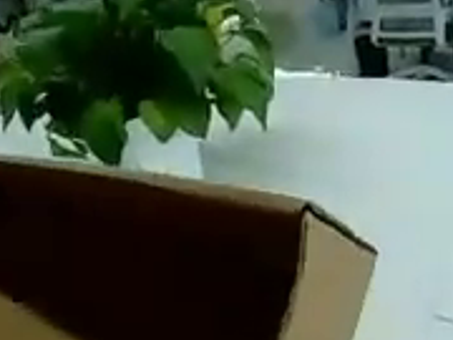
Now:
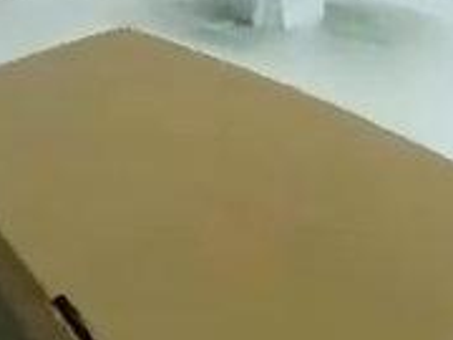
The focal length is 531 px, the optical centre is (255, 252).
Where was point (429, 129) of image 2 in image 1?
hidden
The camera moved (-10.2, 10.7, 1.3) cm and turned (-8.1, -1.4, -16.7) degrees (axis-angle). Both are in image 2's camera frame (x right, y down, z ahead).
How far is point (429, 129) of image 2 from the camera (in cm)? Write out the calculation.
In image 1: hidden, so can't triangulate
Depth: about 42.7 cm
